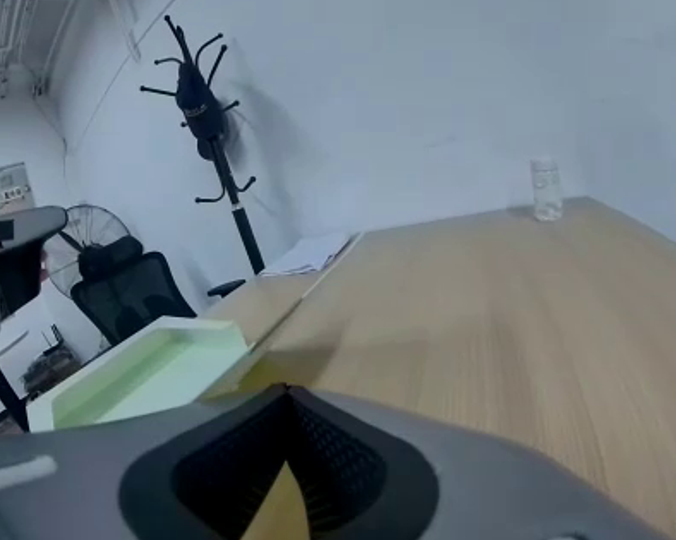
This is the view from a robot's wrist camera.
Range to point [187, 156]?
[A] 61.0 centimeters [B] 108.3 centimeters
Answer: B
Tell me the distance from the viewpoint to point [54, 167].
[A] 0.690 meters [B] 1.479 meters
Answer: B
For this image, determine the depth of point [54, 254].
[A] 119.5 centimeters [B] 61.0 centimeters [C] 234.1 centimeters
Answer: A
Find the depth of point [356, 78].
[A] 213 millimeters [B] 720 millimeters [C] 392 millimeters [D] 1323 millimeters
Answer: B
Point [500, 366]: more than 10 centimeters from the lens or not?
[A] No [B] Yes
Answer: B
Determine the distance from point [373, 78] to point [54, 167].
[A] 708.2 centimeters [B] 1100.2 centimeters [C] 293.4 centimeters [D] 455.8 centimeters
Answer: C
